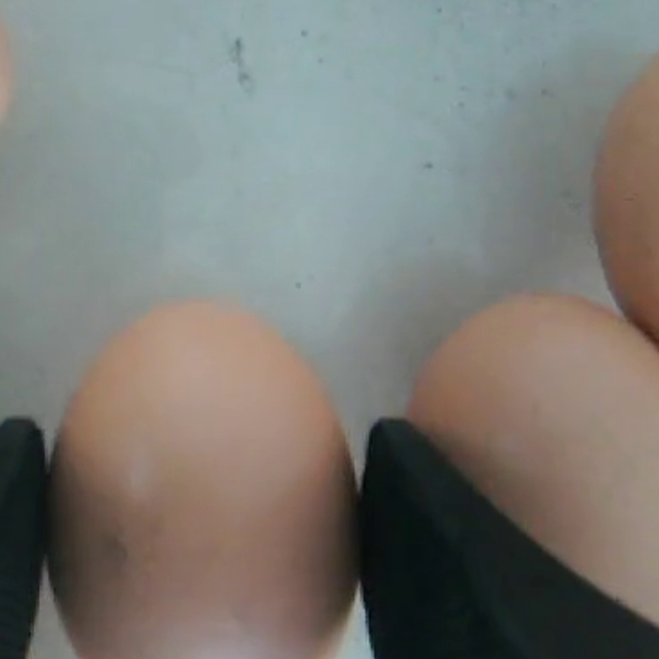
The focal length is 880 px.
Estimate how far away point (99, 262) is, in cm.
14.3
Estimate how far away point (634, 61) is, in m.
0.150
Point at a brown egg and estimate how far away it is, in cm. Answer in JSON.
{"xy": [205, 502], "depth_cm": 10.2}
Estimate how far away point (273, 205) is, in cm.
14.6
